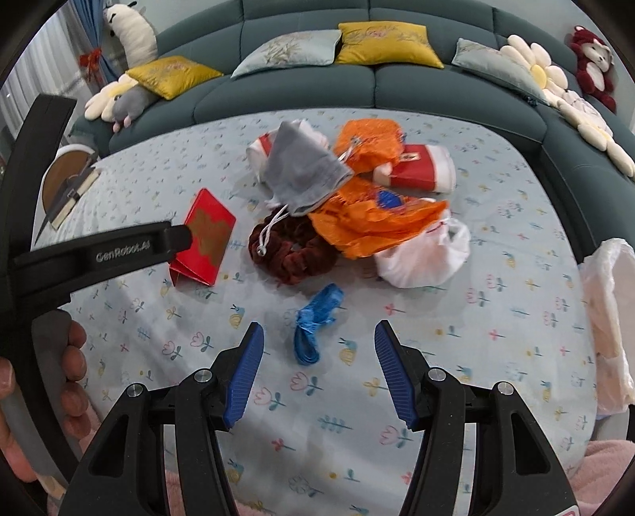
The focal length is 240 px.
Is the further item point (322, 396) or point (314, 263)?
point (314, 263)

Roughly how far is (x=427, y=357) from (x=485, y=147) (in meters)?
0.358

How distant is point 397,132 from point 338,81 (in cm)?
60.1

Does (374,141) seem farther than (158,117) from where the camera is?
No

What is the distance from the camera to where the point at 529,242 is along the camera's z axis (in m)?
0.205

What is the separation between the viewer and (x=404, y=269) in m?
0.189

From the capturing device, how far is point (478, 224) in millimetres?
225

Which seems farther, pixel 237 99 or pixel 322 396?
pixel 237 99

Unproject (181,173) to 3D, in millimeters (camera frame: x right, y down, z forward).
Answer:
(-228, -156, 341)

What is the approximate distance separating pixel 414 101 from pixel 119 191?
0.850 meters

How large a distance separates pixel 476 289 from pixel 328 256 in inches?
5.40

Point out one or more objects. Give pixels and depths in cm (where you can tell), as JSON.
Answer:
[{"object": "round stool", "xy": [55, 176]}, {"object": "red paper packet", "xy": [206, 238], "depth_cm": 22.3}, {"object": "pale plastic bag", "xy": [607, 325]}, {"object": "crumpled blue plastic strip", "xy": [314, 321], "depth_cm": 18.0}]

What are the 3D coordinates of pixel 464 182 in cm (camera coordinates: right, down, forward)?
(18.5, -10.8, 26.1)

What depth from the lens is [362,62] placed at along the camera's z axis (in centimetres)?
70.1

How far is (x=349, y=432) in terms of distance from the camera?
145 mm

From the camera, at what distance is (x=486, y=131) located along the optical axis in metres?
0.334

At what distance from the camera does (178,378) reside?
0.174 m

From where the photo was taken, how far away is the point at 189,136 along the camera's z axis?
422mm
